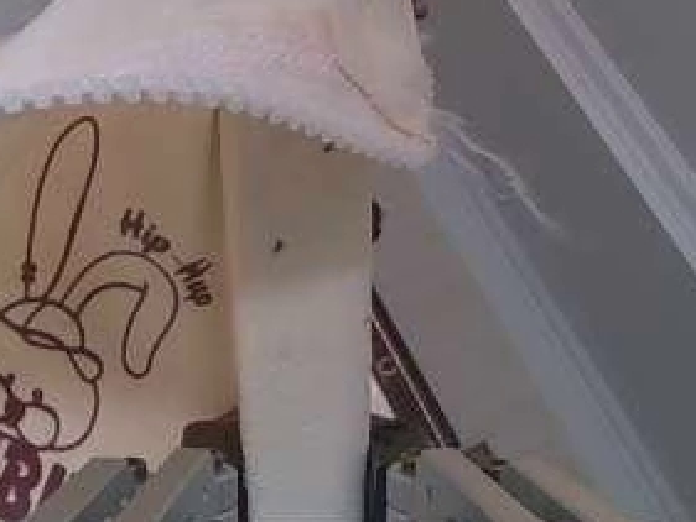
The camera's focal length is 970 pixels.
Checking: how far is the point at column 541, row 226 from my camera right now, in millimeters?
3685 millimeters
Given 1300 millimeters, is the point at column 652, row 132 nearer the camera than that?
no
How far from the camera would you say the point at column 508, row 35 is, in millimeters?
3305 millimeters
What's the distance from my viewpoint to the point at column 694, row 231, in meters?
2.941 meters
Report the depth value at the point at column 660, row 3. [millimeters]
2763 millimeters
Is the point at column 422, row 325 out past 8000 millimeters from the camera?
no
